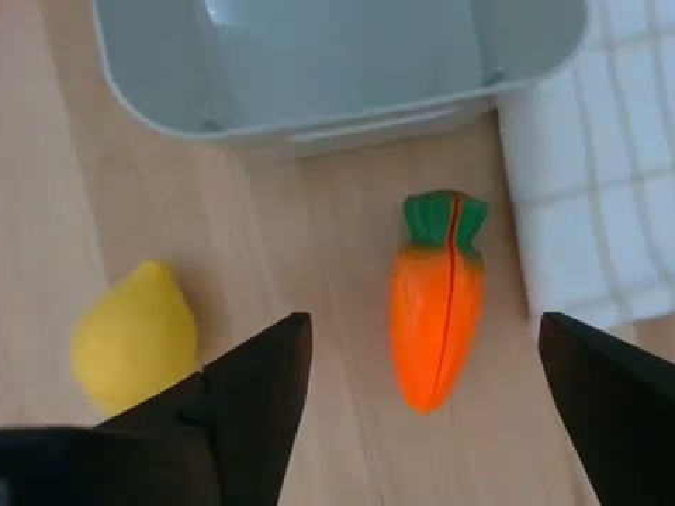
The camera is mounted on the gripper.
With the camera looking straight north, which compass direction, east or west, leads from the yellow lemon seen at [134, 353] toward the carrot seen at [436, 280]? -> East
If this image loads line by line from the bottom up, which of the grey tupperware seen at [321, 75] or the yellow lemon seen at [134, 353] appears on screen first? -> The yellow lemon
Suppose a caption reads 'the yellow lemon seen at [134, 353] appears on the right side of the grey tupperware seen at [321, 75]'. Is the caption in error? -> Yes
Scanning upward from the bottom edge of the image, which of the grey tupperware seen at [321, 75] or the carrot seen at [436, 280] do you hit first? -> The carrot
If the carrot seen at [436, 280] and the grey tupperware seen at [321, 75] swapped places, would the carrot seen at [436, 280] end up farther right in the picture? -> No
